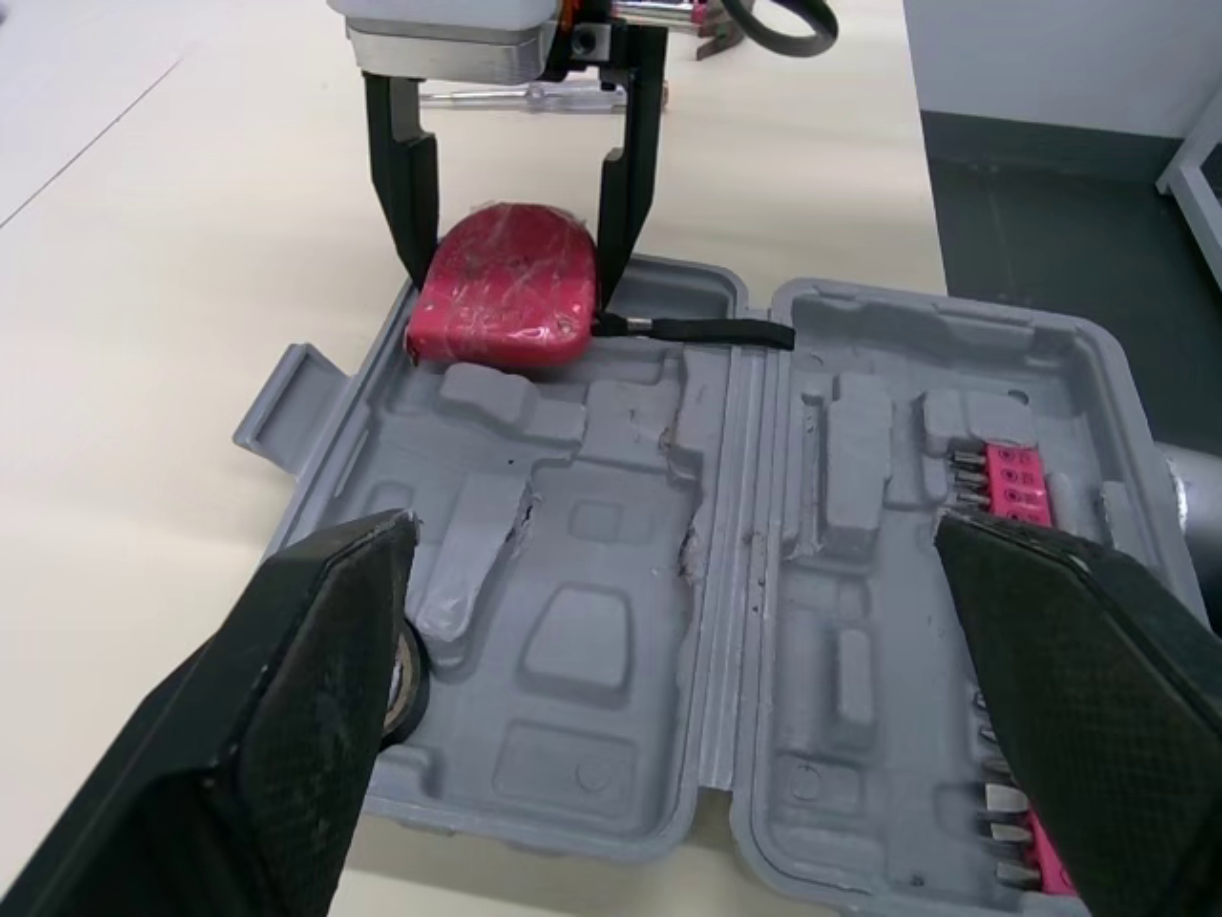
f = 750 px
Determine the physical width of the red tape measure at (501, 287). roughly 0.06m
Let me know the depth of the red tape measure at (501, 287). roughly 0.24m
